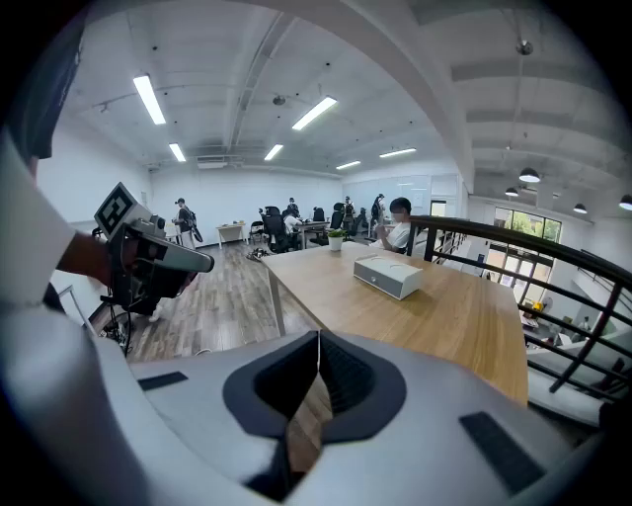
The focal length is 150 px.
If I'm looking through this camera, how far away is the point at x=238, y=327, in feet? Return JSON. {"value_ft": 4}
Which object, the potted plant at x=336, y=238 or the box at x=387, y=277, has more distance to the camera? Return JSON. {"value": "potted plant"}
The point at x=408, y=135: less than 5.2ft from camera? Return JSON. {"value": false}
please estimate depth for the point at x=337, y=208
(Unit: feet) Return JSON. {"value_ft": 9}
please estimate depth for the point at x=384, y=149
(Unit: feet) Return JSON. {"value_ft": 14}
